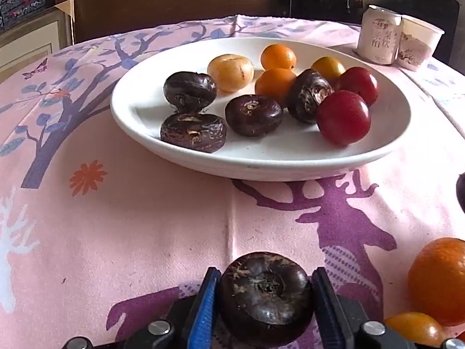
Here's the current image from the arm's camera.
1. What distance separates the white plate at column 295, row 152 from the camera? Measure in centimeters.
19.1cm
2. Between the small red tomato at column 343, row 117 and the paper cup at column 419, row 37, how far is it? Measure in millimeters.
306mm
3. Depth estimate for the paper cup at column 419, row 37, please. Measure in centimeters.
32.3cm
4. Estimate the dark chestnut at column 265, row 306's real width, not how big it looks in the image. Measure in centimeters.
3.7cm
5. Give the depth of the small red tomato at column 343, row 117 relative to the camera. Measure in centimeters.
17.8cm
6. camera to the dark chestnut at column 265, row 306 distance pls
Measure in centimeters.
9.8cm
